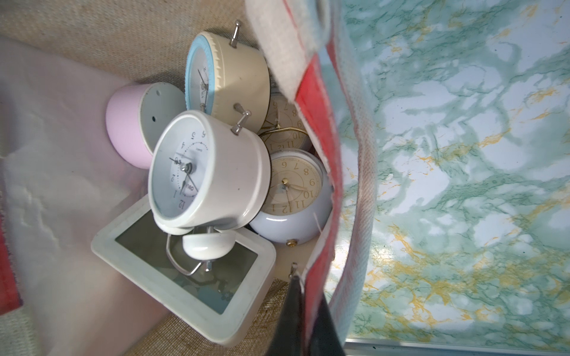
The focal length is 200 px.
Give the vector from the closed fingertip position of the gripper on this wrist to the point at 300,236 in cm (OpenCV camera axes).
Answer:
(0.7, 0.0, 8.1)

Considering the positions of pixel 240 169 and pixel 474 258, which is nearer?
pixel 240 169

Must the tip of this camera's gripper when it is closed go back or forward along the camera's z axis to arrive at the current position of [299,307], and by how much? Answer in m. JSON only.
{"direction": "back", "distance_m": 0.022}

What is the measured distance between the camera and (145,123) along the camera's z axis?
184mm

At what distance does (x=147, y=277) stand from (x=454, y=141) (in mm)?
352

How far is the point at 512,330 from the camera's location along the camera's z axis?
0.260 m

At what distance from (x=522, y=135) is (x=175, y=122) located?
37.8 centimetres

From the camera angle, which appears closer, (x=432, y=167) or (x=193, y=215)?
(x=193, y=215)

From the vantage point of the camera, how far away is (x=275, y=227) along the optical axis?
0.172m

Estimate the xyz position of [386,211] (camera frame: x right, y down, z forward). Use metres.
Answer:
(0.133, 0.048, 0.280)

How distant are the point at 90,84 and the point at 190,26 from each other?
4.17 inches

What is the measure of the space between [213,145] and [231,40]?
0.305ft

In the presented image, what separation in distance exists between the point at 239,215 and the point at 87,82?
0.175m

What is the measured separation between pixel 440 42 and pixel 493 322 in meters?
0.350

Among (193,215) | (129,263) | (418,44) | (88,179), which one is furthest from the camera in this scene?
(418,44)

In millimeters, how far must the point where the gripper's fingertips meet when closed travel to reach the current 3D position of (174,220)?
86

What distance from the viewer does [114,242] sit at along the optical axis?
16.1 cm

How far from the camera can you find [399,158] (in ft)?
0.894

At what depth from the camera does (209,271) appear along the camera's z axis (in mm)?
154

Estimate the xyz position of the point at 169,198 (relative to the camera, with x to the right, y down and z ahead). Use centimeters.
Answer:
(-8.9, 1.5, 14.4)

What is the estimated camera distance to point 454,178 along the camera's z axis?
26.0cm

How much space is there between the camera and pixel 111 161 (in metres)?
0.190

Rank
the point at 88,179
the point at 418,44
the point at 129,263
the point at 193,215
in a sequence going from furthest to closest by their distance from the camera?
1. the point at 418,44
2. the point at 88,179
3. the point at 129,263
4. the point at 193,215

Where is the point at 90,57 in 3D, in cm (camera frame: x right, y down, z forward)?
(-16.5, -9.0, 16.2)

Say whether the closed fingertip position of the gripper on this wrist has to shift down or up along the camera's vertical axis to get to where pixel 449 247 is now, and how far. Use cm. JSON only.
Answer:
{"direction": "down", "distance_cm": 4.0}

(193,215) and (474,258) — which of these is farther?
(474,258)

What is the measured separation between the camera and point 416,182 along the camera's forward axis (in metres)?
0.270
